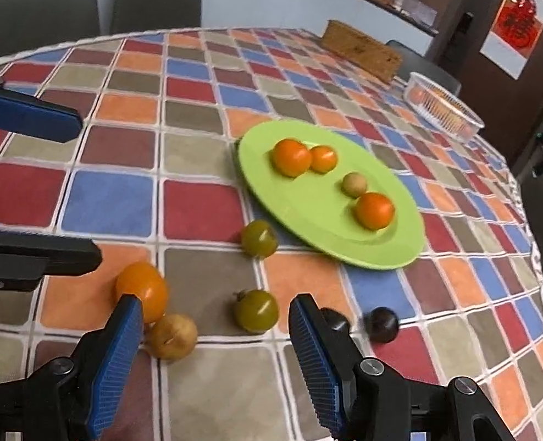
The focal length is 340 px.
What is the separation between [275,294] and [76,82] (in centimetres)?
34.1

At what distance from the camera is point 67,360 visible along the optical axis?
0.241 feet

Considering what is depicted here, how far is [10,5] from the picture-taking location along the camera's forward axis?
1.641ft

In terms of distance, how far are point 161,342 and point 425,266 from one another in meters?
0.28

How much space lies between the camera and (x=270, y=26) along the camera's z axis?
5.884 ft

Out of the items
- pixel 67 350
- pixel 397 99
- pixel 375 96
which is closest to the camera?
pixel 67 350

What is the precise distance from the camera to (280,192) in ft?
1.02

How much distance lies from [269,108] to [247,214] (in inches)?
8.98

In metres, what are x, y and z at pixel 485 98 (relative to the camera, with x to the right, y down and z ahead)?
(1.540, -0.812, 1.925)

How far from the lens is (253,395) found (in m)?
0.18

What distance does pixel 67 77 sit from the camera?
34.2 cm

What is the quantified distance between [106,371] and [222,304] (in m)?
0.14

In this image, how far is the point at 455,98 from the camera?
90.6 cm

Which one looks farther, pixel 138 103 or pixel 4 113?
pixel 138 103

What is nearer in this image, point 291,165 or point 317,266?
point 317,266

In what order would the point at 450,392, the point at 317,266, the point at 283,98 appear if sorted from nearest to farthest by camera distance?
the point at 450,392 < the point at 317,266 < the point at 283,98

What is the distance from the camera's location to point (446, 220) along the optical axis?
0.44 m

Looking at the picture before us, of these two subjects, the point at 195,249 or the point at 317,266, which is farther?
the point at 317,266

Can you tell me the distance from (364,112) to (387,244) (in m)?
0.39

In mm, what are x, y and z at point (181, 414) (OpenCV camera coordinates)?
(-44, 105, 157)

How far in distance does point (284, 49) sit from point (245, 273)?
692mm

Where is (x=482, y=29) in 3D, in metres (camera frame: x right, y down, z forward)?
(1.497, -1.236, 1.704)

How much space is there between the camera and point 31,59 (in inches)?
13.69
